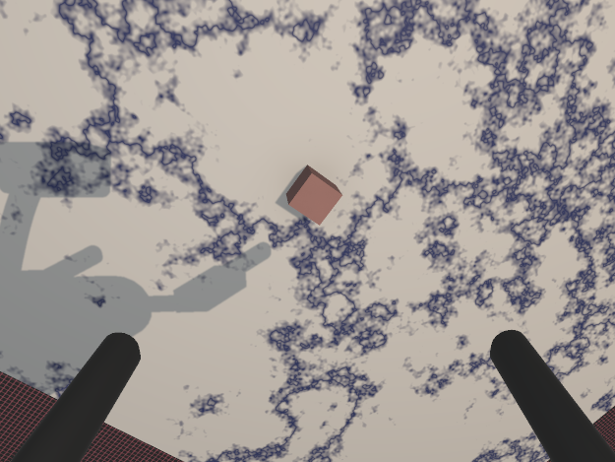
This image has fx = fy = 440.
**Question:** What's the straight distance from the spot at pixel x=395, y=145 over to the block at x=313, y=195? Roughly is fine.
**Answer:** The actual distance between the spot at pixel x=395, y=145 and the block at x=313, y=195 is close to 8 cm.

**Question:** What's the straight distance from the spot at pixel x=285, y=248 over to the spot at pixel x=419, y=39? Roughly is fine.
**Answer:** The actual distance between the spot at pixel x=285, y=248 and the spot at pixel x=419, y=39 is close to 18 cm.

**Question:** What's the straight distance from the spot at pixel x=152, y=441 over to the spot at pixel x=497, y=41? Roughly is fine.
**Answer:** The actual distance between the spot at pixel x=152, y=441 and the spot at pixel x=497, y=41 is close to 44 cm.

